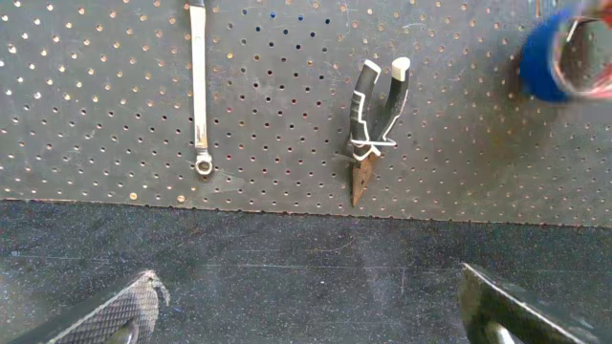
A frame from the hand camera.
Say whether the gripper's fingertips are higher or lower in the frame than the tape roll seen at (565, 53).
Lower
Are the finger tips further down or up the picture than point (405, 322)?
Up
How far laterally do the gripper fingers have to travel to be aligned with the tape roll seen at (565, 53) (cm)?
Right: 25.4 centimetres
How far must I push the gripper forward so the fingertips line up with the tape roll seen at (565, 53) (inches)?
11.1 inches
